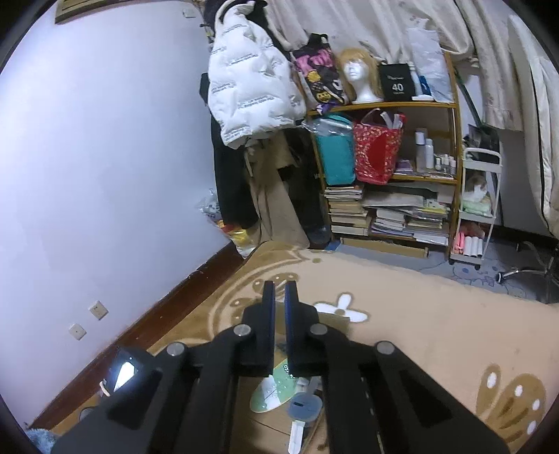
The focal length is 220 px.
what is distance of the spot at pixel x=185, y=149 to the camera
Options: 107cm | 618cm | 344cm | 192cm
107cm

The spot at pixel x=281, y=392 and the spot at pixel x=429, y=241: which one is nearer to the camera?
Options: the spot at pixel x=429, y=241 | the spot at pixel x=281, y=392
the spot at pixel x=281, y=392

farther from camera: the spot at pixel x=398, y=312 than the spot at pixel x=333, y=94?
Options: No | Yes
No

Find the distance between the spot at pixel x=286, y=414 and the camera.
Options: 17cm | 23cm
23cm

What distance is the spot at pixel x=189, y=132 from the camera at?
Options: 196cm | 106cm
106cm

